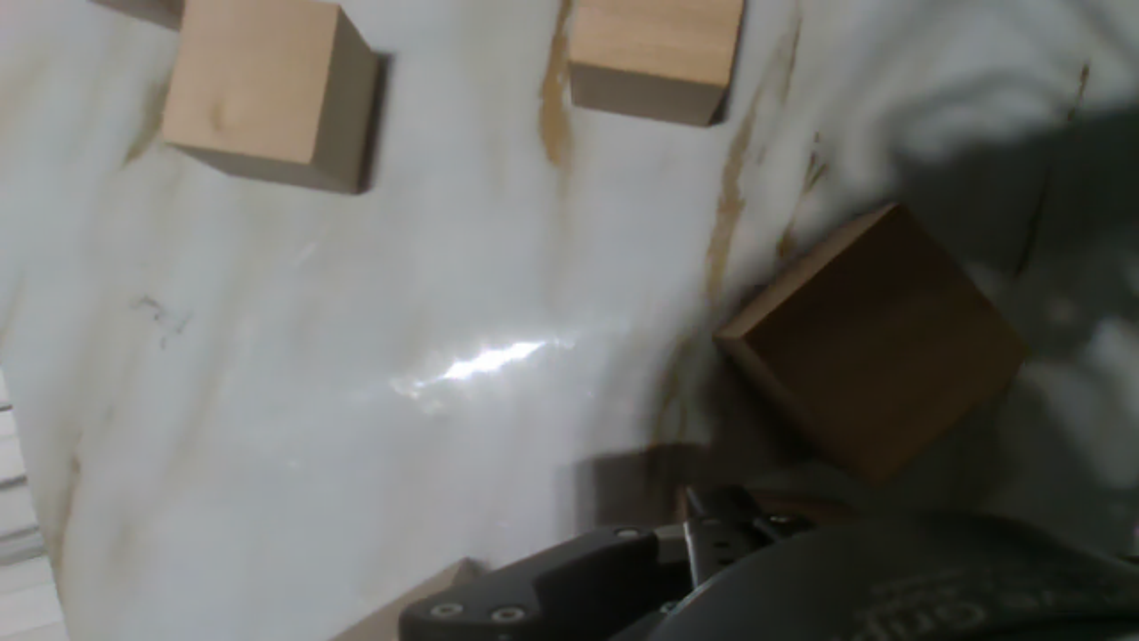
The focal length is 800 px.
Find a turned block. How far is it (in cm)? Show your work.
Position in the image: (271, 98)
Edges: (175, 71), (370, 103)
Size in pixels = sqrt((370 - 175)^2 + (103 - 71)^2) = 198 px
True size ≈ 6.2 cm
Depth = focal length * true size / size in pixels = 800 * 6.2 / 198 = 25.1 cm
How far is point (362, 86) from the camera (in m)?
0.281
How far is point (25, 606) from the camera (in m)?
0.293
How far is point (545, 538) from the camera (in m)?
0.291
